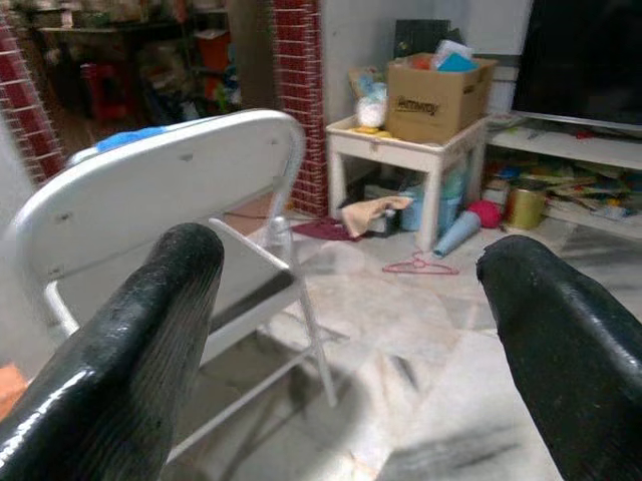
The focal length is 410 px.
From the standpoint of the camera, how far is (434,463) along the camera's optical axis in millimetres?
864

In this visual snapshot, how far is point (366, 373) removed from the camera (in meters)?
1.065

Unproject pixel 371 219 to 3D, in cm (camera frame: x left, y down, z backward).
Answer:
(-19.2, -6.0, -154.1)

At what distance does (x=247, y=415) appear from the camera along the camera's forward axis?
3.217 ft

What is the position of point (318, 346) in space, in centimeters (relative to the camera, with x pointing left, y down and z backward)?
(0.5, 24.9, -91.9)

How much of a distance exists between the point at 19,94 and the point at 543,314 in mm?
1019

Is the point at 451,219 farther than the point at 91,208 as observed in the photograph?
Yes

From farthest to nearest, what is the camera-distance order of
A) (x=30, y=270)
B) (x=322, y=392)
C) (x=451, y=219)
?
(x=451, y=219)
(x=322, y=392)
(x=30, y=270)

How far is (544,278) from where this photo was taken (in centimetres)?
7.8

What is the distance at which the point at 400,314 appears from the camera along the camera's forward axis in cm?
124.3

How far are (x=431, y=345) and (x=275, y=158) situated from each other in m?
0.745

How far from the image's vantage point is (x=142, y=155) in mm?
473

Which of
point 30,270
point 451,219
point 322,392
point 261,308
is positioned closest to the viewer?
point 30,270

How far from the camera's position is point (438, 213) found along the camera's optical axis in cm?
149.9

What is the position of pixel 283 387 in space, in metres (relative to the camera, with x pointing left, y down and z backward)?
(0.096, 0.388, -1.043)

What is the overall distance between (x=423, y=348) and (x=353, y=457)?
0.365 meters

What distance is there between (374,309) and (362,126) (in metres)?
0.738

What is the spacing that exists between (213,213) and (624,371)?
62.9 cm

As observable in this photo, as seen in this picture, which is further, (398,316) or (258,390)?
(398,316)

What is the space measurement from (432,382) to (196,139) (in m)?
0.840

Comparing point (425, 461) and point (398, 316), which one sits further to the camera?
point (398, 316)

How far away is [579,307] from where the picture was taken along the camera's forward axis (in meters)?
0.069

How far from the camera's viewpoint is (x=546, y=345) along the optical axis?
7.6 cm
